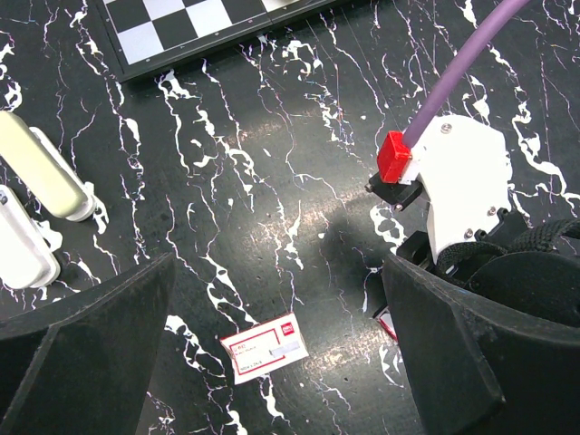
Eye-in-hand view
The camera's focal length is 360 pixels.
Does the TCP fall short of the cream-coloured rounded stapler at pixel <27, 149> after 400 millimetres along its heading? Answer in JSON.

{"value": false}

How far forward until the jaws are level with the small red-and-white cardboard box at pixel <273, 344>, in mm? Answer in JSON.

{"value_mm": 31}

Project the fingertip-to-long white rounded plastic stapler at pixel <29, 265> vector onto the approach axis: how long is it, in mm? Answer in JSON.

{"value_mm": 74}

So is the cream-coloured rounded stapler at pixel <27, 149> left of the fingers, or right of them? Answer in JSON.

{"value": "left"}

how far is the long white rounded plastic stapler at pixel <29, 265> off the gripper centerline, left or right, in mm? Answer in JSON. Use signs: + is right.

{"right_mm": -207}

